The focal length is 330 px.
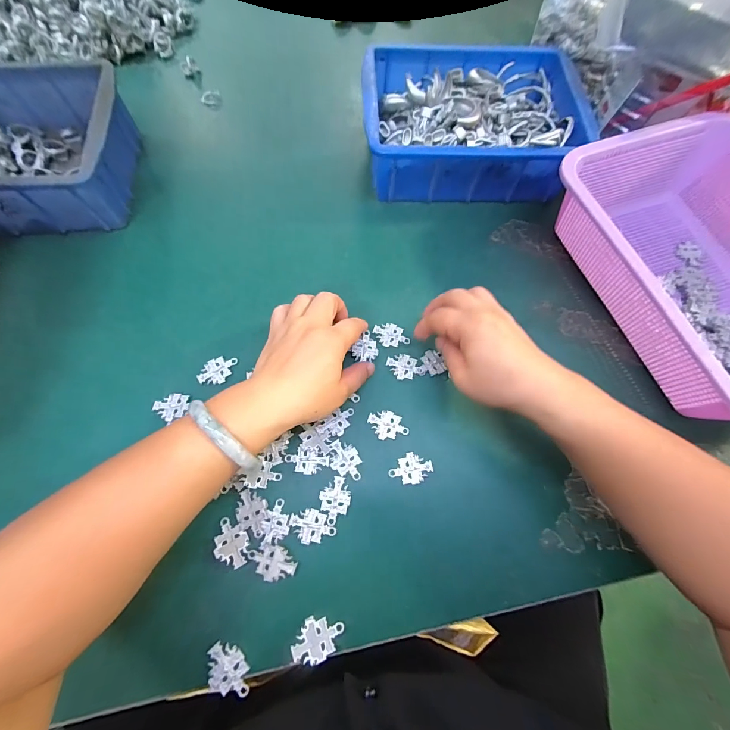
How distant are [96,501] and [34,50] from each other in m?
0.617

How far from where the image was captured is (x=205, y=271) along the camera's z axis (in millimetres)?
364

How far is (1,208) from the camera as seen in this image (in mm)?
337

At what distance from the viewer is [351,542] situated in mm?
269

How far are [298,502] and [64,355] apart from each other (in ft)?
0.854

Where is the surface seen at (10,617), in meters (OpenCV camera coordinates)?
(-0.163, 0.116, 0.152)

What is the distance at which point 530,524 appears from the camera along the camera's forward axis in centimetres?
28.3

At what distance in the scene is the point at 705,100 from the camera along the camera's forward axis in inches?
14.53

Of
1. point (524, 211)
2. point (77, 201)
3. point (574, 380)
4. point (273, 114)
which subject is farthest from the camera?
point (273, 114)

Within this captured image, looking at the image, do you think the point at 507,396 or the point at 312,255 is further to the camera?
the point at 312,255

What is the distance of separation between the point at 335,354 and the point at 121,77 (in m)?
0.529

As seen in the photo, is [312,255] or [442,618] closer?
[442,618]

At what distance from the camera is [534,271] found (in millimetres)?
369

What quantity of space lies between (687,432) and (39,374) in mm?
608

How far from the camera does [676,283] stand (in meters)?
0.359

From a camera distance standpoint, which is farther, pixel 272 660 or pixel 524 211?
pixel 524 211

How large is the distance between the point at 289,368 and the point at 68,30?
59.5cm

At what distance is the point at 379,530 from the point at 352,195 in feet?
1.207

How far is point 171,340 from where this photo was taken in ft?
1.075

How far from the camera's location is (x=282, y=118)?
442 mm

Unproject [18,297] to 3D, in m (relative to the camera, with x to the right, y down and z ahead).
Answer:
(-0.351, -0.068, 0.335)

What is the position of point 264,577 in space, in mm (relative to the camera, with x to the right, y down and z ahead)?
(-77, 164, 255)

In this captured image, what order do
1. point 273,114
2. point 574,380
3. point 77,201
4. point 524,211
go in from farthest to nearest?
point 273,114 → point 524,211 → point 77,201 → point 574,380
